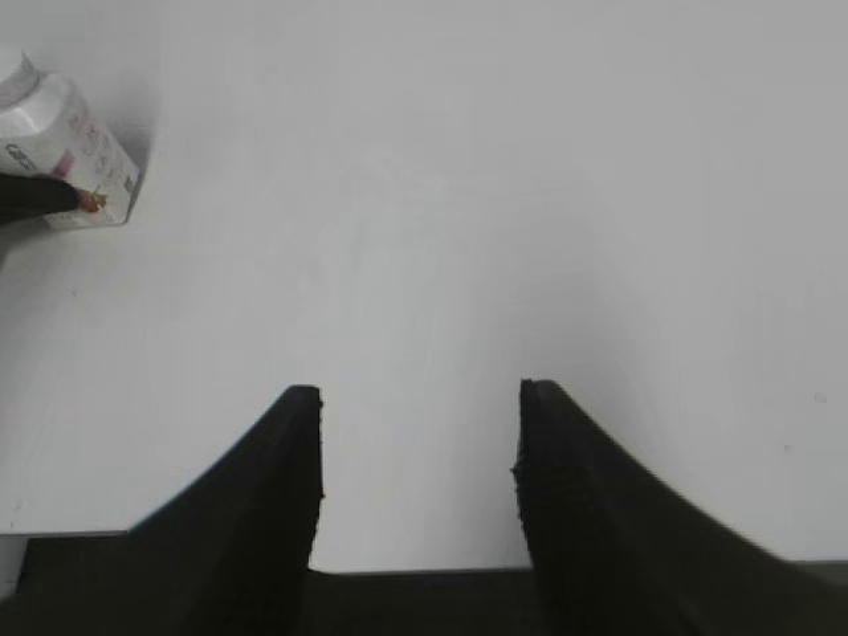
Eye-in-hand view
Report the depth value at the bottle at (51, 138). In cm, please. Format: JSON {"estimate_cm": 39.7}
Report the depth value at the cap at (19, 76). In cm, please. Format: JSON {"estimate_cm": 38.1}
Tell me whether the cap at (19, 76) is left or right of the end effector. Format: JSON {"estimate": "left"}
The gripper needs to line up with the bottle at (51, 138); what side-to-side move does that take (cm)? Format: JSON Positive means right. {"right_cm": -21.8}
Give the vertical distance between the gripper's pointing direction and the cap at (19, 76) in the hand-mounted camera view. In cm, please. Format: JSON Count up as positive. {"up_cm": 3.1}
